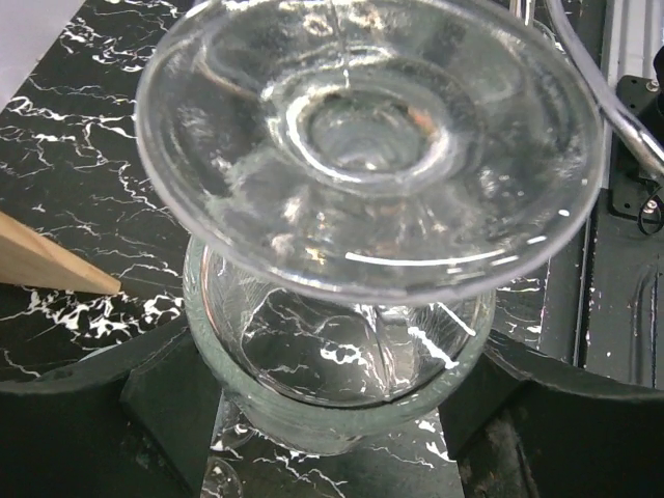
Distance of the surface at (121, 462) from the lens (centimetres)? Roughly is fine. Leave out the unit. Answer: 7
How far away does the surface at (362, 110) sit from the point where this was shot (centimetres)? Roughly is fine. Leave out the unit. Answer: 6
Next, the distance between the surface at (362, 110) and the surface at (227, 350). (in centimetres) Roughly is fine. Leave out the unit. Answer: 4
